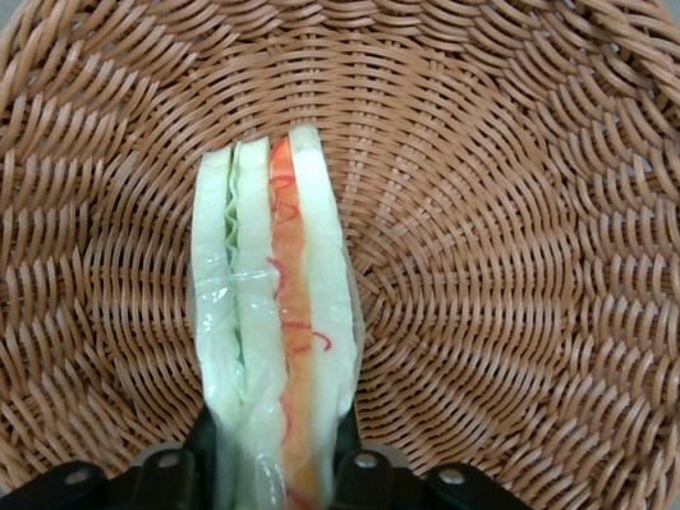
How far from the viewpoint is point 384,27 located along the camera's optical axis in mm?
200

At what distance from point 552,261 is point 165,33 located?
181 mm

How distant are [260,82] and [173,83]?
36 mm

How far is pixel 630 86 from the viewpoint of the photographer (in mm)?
172

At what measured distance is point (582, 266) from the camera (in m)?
0.22

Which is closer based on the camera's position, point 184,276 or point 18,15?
point 18,15

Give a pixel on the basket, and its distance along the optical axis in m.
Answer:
[520, 205], 0.211 m

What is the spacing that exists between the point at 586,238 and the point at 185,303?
0.18m

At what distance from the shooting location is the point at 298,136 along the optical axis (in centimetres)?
18.3

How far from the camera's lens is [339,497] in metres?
0.10

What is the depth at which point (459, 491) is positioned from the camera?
10.4 centimetres

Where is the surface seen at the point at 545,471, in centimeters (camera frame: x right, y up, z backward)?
(9.0, -9.5, -21.8)

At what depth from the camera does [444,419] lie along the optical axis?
0.760 feet

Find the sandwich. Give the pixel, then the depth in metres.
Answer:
(276, 332), 0.143 metres

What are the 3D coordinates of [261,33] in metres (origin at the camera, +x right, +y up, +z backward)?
(-0.032, 0.089, -0.198)

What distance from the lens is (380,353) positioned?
226 mm

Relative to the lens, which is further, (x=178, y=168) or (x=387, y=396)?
(x=387, y=396)

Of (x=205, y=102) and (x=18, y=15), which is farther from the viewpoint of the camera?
(x=205, y=102)

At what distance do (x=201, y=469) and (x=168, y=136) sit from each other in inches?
5.40
